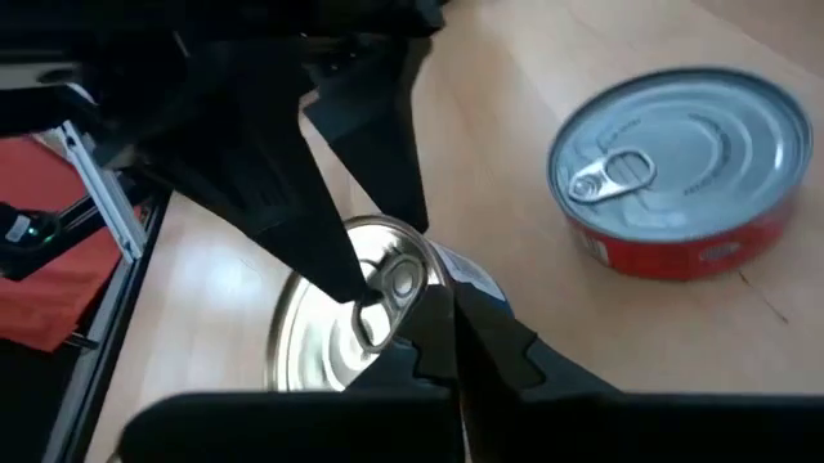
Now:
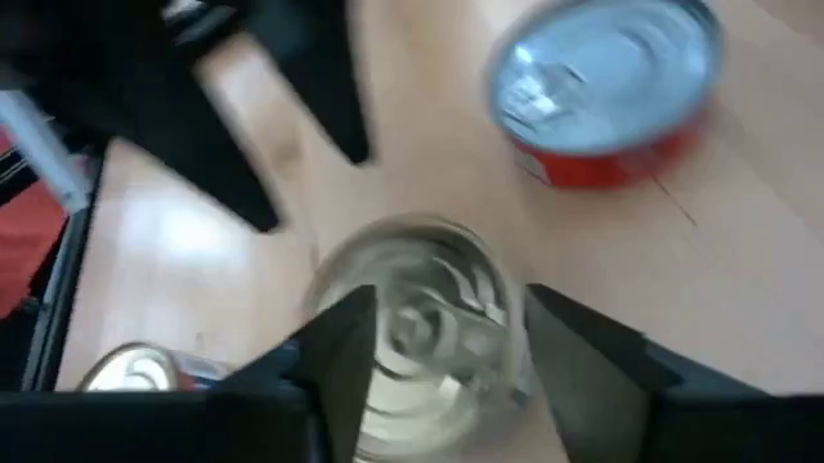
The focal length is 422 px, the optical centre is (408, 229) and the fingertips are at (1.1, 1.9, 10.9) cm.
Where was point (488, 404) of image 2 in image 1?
out of view
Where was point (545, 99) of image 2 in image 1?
[608, 181]
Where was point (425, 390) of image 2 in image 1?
out of view
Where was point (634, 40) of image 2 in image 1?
[707, 127]
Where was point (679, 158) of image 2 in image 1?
[764, 249]
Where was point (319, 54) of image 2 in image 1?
[372, 136]
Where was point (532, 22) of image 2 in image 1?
[593, 102]
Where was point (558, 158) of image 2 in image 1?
[623, 243]
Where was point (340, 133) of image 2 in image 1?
[386, 202]
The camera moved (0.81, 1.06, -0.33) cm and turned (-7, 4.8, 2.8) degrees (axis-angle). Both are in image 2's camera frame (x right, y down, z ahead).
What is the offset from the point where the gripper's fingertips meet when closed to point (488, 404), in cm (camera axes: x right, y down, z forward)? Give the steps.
Same point in image 1: out of view, so can't triangulate
Depth ≈ 12.1 cm
Right of the camera = (x - centre x) * depth / focal length = (488 - 408) * 12.1 / 422 = 2.3 cm
Down from the camera = (y - centre y) * depth / focal length = (404 - 229) * 12.1 / 422 = 5.0 cm
From the fingertips = (right, down, depth) - fingertips = (2.3, 5.0, 12.1) - (1.1, 1.9, 10.9) = (1.2, 3.1, 1.2) cm
Is that point where the fingertips would close? no
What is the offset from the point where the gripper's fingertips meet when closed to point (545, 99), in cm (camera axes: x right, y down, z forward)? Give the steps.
Same point in image 1: (608, 181)
Lens distortion: small
Without the rotation = (608, 181) rotated by (7, -4.8, -2.8) degrees = (566, 122)
Shift in y = 122 - 99 = 23 px
Pixels from centre = 122 - 229 = -107 px
Depth = (focal length * move down - pixels from centre * move ahead) / shift = (422 * 1.06 - (-107) * (-0.33)) / 23 = (447.32 - 35.31) / 23 = 412.01 / 23 = 17.9 cm
Right of the camera = (x - centre x) * depth / focal length = (545 - 408) * 17.9 / 422 = 5.8 cm
Down from the camera = (y - centre y) * depth / focal length = (99 - 229) * 17.9 / 422 = -5.5 cm
From the fingertips = (right, down, depth) - fingertips = (5.8, -5.5, 17.9) - (1.1, 1.9, 10.9) = (4.7, -7.4, 7.0) cm
Is that point where the fingertips would close? no
